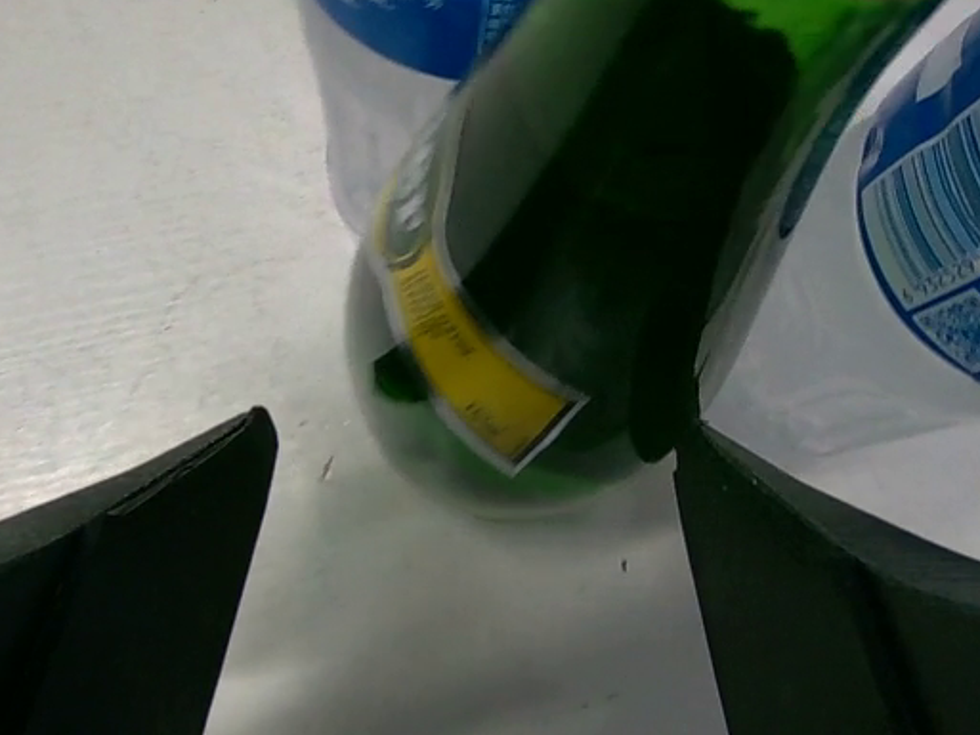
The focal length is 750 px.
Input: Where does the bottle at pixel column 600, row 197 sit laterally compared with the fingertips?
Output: Right by 1.5 centimeters
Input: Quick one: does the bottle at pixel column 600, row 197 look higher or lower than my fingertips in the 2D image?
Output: Higher
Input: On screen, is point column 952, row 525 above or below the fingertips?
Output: Below
